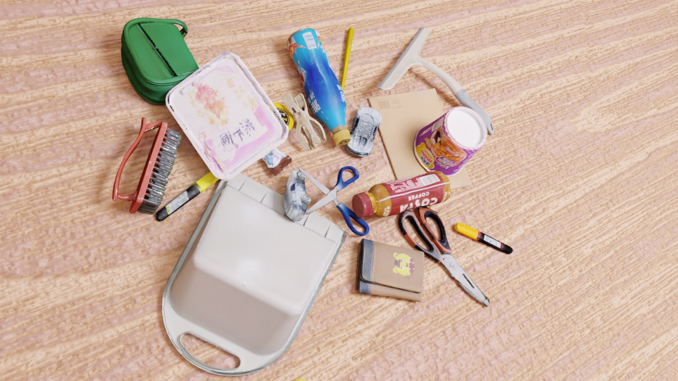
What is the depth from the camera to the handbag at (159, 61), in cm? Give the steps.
Opposite edges: (159, 18), (159, 105)
Actual span parallel to the image plane: about 14.2 cm
Span in pixels = 105 - 18 = 87 px
Focal length: about 490 px
Depth = focal length * actual span / span in pixels = 490 * 14.2 / 87 = 80.0 cm
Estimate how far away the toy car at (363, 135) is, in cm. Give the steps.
Opposite edges: (372, 107), (356, 155)
Actual span parallel to the image plane: about 9.2 cm
Span in pixels = sqrt((372 - 356)^2 + (155 - 107)^2) = 51 px
Depth = focal length * actual span / span in pixels = 490 * 9.2 / 51 = 88.4 cm
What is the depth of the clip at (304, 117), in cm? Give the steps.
Opposite edges: (286, 94), (317, 146)
Actual span parallel to the image plane: about 10.3 cm
Span in pixels = sqrt((317 - 286)^2 + (146 - 94)^2) = 61 px
Depth = focal length * actual span / span in pixels = 490 * 10.3 / 61 = 82.7 cm
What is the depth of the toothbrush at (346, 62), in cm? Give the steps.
Opposite edges: (351, 27), (341, 88)
Actual span parallel to the image plane: about 11.7 cm
Span in pixels = sqrt((351 - 341)^2 + (88 - 27)^2) = 62 px
Depth = focal length * actual span / span in pixels = 490 * 11.7 / 62 = 92.5 cm
